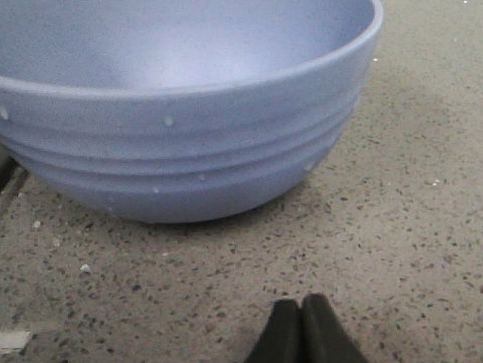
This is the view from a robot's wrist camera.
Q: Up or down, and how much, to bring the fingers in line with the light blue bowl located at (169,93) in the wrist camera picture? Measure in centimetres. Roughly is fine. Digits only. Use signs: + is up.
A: 5
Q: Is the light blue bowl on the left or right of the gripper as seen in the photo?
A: left
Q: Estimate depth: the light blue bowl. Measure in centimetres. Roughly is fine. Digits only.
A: 12
